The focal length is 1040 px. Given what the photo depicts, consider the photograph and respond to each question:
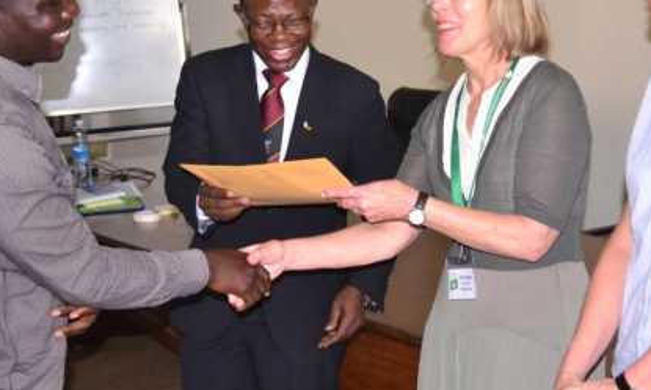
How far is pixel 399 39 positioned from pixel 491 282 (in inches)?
146

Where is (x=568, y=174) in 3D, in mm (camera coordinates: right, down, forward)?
(492, -41, 2081)

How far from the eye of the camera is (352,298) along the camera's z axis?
2.52 metres

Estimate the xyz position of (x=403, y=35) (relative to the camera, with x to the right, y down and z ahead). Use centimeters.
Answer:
(43, -89, 571)

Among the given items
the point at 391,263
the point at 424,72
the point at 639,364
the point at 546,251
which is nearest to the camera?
the point at 639,364

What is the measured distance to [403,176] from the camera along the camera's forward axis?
2.34 meters

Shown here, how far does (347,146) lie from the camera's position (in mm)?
2560

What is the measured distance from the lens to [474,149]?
2.21 metres

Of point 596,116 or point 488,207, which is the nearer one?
point 488,207

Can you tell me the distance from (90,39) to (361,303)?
416 centimetres

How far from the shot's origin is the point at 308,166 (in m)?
2.11

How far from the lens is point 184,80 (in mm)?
2614

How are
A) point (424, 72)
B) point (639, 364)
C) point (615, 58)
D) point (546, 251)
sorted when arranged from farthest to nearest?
1. point (424, 72)
2. point (615, 58)
3. point (546, 251)
4. point (639, 364)

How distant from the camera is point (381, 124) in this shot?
2605mm

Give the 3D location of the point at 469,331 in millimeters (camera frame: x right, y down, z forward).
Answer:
(305, 288, 2195)

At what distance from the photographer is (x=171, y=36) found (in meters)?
6.32

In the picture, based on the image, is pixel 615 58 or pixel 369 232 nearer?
pixel 369 232

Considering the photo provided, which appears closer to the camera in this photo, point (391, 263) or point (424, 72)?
point (391, 263)

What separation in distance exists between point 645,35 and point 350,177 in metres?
2.46

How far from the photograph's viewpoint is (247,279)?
2255 mm

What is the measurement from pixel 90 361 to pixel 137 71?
74.3 inches

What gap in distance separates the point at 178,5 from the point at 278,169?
437 centimetres

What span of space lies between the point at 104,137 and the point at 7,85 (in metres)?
5.03
